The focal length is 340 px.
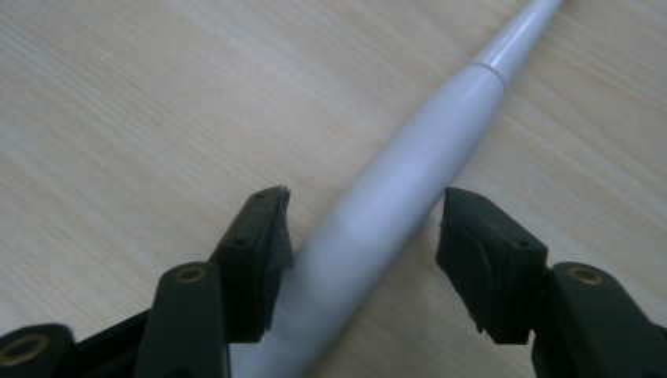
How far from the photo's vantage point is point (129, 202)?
123 millimetres

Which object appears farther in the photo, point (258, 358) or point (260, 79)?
point (260, 79)

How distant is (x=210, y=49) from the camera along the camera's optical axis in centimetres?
13.3

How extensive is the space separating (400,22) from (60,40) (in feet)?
0.439

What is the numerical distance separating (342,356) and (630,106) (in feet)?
0.468

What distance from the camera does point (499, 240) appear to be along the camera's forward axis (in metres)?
0.071

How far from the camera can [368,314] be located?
118 millimetres

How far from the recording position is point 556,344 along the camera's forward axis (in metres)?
0.061

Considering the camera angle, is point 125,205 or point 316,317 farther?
point 125,205

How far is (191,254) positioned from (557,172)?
0.448ft

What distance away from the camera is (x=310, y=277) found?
89mm

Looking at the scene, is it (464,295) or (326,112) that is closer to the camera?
(464,295)

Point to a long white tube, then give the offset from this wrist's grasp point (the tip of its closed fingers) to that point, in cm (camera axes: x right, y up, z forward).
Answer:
(408, 178), offset (1.5, 1.0, -0.2)

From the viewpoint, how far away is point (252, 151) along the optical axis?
12.6 cm

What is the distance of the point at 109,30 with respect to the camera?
134 mm

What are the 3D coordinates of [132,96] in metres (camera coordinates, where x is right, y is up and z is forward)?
(-0.076, 0.035, 0.129)

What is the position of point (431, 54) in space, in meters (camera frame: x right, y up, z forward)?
(0.039, 0.052, 0.133)

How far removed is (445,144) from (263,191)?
6.2cm
